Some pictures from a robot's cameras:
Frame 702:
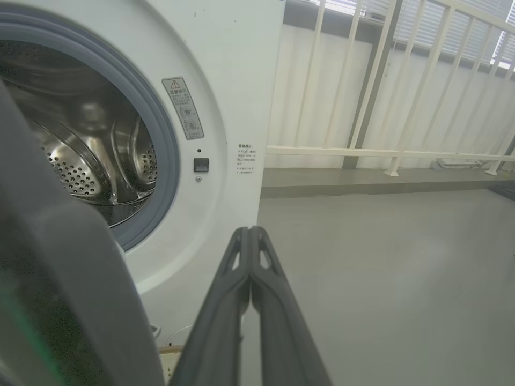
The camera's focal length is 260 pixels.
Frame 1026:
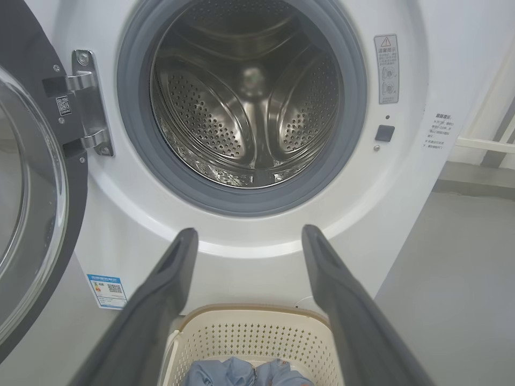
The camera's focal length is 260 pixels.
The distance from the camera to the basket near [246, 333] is 0.5 m.
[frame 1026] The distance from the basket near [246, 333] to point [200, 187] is 0.3 m.
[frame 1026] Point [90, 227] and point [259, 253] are 0.3 m apart.
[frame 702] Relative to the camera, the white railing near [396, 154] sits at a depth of 1.5 m.
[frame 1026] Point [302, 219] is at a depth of 0.4 m.
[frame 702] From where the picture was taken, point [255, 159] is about 0.4 m away.
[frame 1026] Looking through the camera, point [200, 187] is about 0.4 m away.
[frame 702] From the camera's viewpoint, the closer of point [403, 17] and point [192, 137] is point [192, 137].
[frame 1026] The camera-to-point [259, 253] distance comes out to 0.5 m.
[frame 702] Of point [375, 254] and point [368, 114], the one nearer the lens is point [375, 254].
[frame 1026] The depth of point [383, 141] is 0.4 m.
